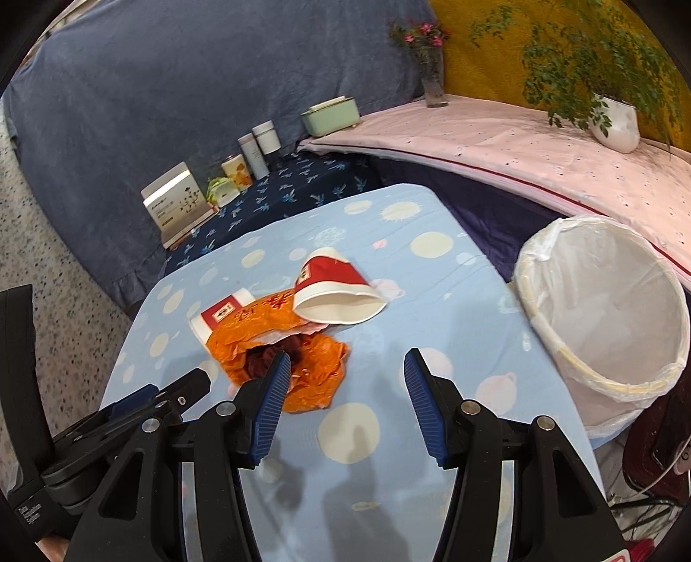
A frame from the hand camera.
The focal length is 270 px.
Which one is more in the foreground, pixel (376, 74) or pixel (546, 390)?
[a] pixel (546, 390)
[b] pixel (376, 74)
a
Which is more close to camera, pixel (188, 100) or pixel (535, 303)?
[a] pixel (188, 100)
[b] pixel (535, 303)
b
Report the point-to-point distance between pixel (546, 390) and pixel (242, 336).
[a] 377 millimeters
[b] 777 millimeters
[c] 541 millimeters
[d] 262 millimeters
d
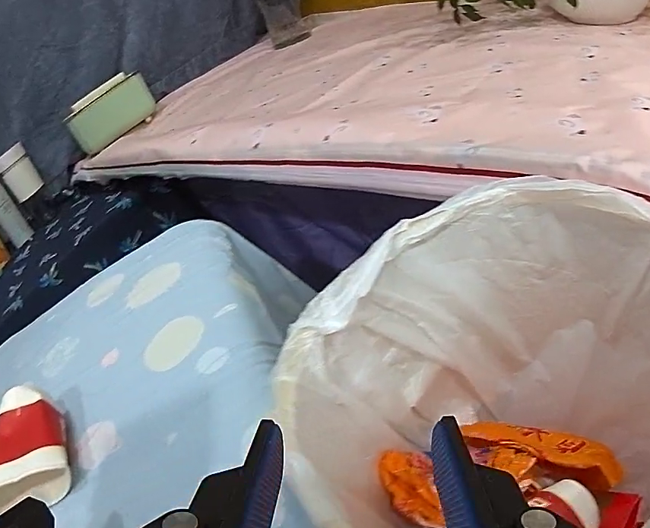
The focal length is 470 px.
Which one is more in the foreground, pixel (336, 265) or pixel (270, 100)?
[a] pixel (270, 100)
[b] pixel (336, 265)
a
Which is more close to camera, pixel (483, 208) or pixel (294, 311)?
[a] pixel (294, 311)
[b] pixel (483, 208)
b
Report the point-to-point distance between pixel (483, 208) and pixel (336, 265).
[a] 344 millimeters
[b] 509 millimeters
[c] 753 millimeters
b
